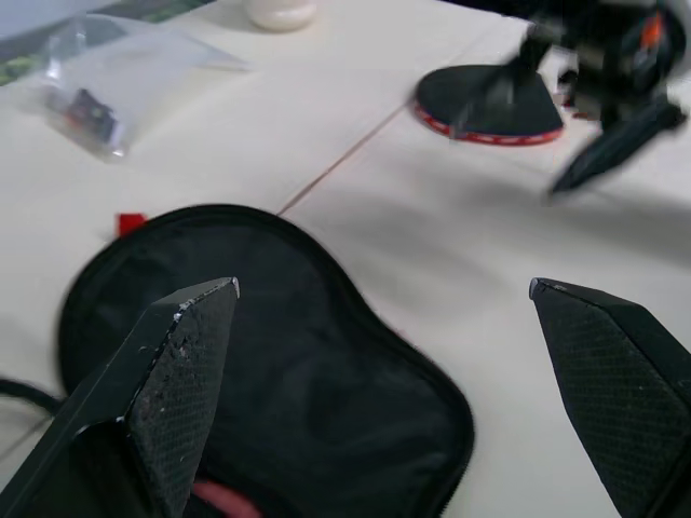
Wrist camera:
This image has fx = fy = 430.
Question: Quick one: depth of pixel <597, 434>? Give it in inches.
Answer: Close to 2.9 in.

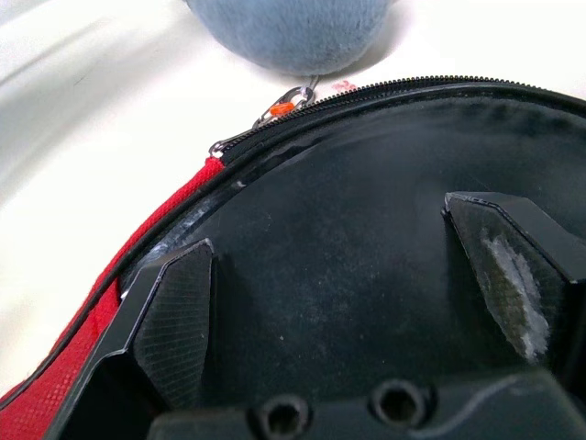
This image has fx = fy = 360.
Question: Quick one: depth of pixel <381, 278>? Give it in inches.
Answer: Close to 3.8 in.

